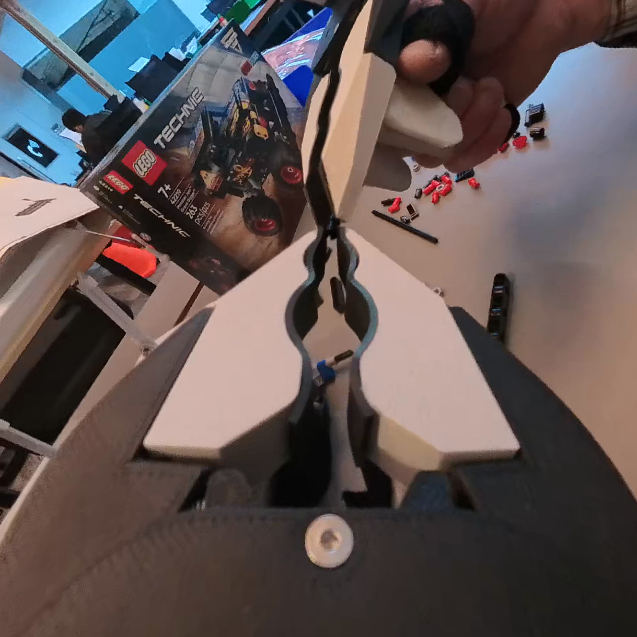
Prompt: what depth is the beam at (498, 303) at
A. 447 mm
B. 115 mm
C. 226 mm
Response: C

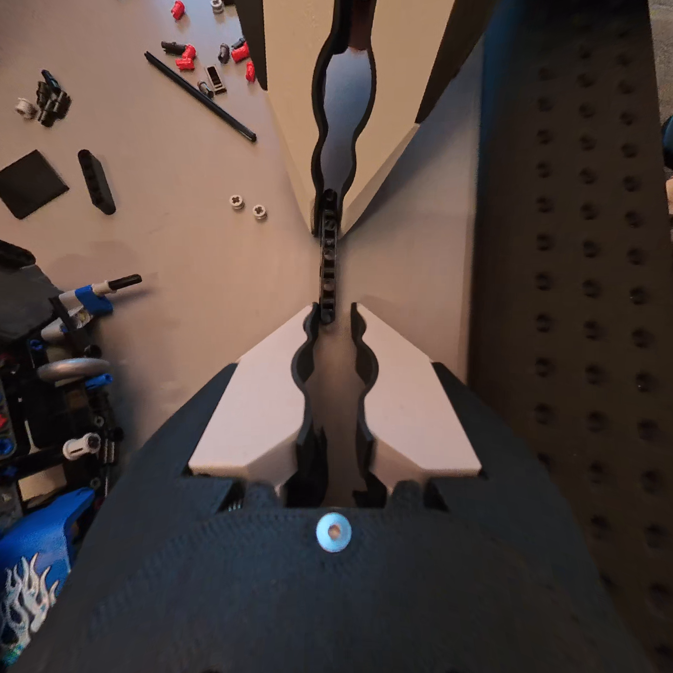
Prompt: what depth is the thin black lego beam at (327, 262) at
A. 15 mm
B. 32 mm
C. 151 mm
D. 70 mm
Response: C

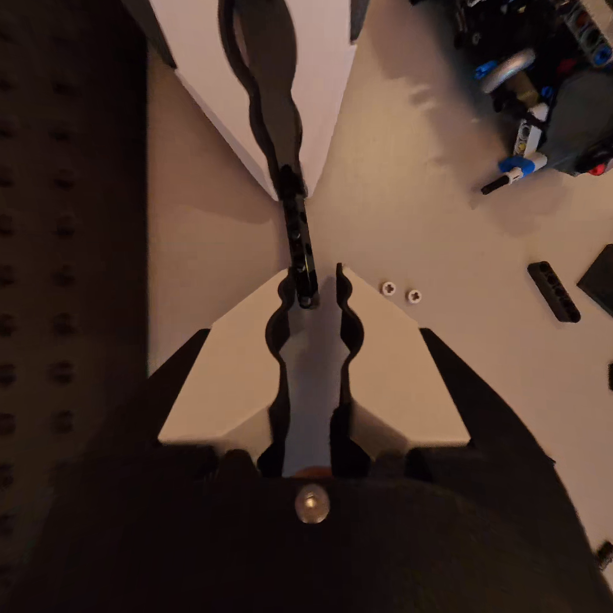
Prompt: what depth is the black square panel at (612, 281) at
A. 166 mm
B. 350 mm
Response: A

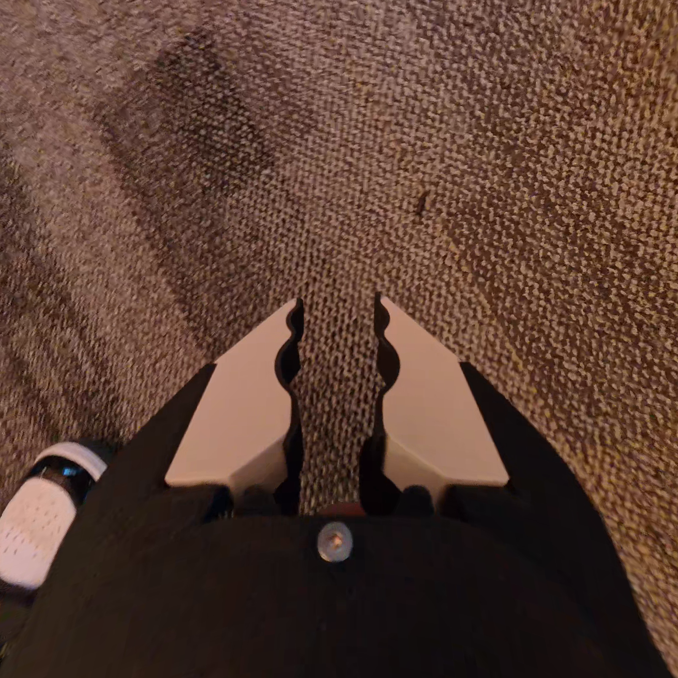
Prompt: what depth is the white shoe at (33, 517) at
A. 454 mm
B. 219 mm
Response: B

